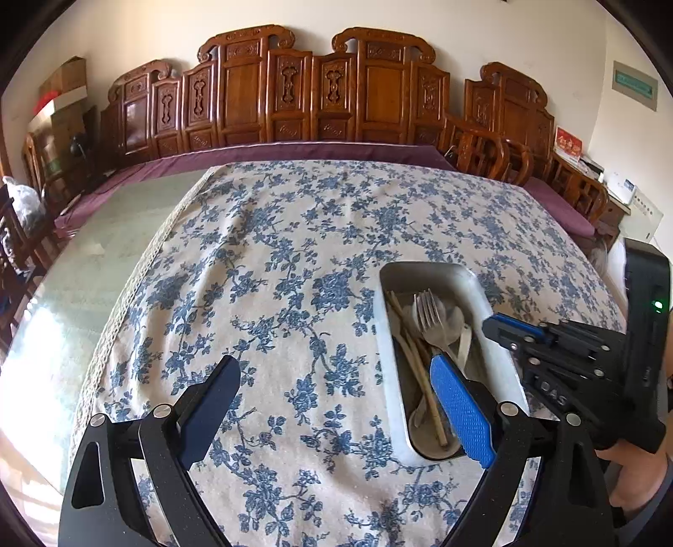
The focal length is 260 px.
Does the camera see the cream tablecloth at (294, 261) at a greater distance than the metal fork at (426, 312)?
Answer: yep
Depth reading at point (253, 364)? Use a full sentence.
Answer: Relative to the camera, point (253, 364) sits at a depth of 249 millimeters.
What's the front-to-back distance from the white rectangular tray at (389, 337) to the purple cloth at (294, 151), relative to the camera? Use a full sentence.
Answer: The front-to-back separation from the white rectangular tray at (389, 337) back to the purple cloth at (294, 151) is 783 millimeters.
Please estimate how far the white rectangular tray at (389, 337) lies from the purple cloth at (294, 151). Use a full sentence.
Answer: From the white rectangular tray at (389, 337) to the purple cloth at (294, 151) it is 1028 millimeters.
